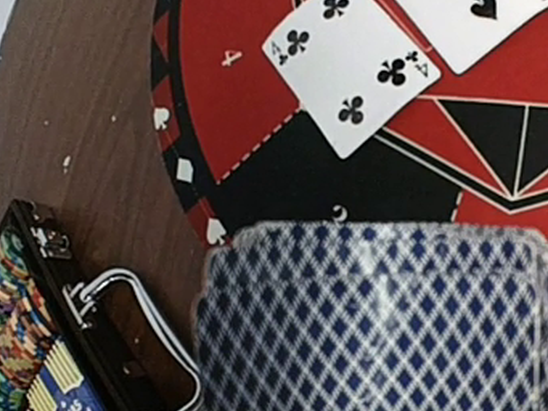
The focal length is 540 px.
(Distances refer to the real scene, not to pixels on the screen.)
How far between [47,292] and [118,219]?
6.5 centimetres

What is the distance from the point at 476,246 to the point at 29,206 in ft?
1.18

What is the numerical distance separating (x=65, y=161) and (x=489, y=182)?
0.29 m

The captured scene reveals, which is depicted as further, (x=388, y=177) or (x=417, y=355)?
(x=388, y=177)

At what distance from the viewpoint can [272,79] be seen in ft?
0.93

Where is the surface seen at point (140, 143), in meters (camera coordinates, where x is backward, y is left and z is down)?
(-0.333, 0.084, -0.038)

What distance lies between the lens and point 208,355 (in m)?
0.07

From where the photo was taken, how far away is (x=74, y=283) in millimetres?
331

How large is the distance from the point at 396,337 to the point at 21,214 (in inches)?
13.48

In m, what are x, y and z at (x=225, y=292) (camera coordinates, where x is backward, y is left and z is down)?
(-0.069, 0.006, 0.011)

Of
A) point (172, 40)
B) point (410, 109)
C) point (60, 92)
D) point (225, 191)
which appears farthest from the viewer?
point (60, 92)

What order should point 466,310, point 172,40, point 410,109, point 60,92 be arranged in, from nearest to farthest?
point 466,310
point 410,109
point 172,40
point 60,92

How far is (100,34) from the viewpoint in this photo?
1.231ft

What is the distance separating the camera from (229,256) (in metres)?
0.07

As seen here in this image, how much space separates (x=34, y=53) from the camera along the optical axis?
0.42m

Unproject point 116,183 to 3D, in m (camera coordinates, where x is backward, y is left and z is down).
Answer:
(-0.341, 0.102, -0.014)

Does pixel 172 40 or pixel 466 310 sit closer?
pixel 466 310

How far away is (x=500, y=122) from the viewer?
0.21m

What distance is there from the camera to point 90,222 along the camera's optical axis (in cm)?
35.2

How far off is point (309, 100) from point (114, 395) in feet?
0.62

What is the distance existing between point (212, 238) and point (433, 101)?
0.442 ft

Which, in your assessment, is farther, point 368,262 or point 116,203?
point 116,203

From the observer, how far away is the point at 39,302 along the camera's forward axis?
316 millimetres
